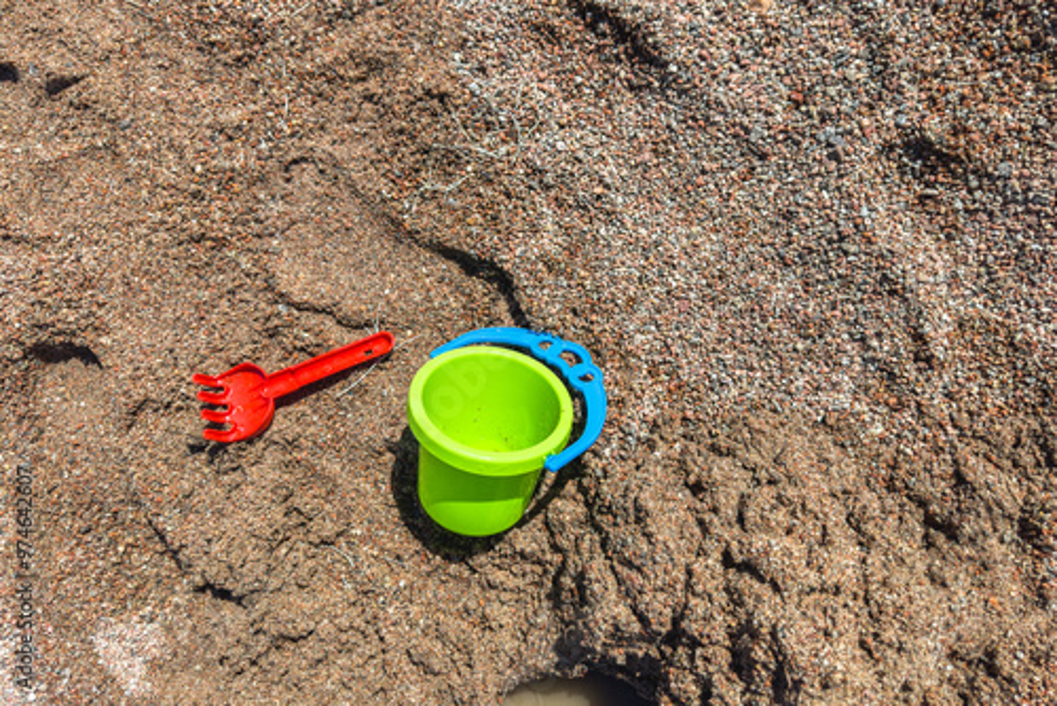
what is distance of the red rake handle seen at x=326, y=364 to the camera
Measure in millimetres. 640 mm
depth from camera for the bucket rim
Measure in millimetres. 531 mm
Compute the depth of the point at x=628, y=523 in camera coordinates. Measure in millimetres. 595 mm
I'd like the distance from the camera to the point at x=984, y=34. Measure in millimetres. 548 mm
Please estimate how far the bucket rim seen at x=478, y=455 lies from the red rake handle seen at x=326, y=364. Measure in millimetres. 204 mm
